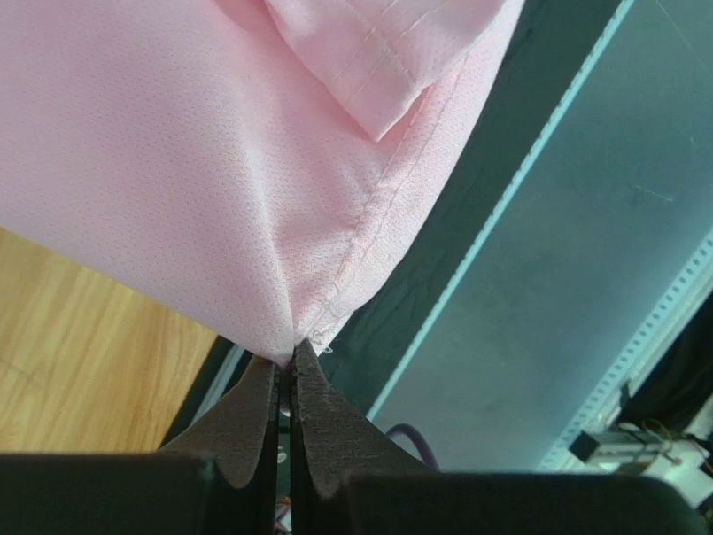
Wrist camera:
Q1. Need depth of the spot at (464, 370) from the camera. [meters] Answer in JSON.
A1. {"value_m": 0.456}

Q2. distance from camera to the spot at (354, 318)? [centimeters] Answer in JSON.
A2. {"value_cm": 34.5}

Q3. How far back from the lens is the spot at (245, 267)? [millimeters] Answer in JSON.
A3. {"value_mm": 132}

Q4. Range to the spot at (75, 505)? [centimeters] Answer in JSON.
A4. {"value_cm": 2.9}

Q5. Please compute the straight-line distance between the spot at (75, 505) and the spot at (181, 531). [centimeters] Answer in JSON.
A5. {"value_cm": 0.6}

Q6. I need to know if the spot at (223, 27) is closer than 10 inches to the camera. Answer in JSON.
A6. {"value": true}

